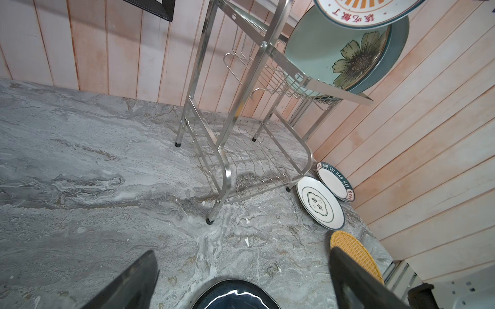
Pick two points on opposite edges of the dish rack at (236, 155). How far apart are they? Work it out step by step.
Physical size: about 42.6 cm
Opposite edges: (198, 45), (302, 177)
Apparent size = sqrt((302 - 198)^2 + (177 - 45)^2) = 168 px
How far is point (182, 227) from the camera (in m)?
0.36
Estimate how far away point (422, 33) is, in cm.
60.5
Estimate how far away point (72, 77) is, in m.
0.46
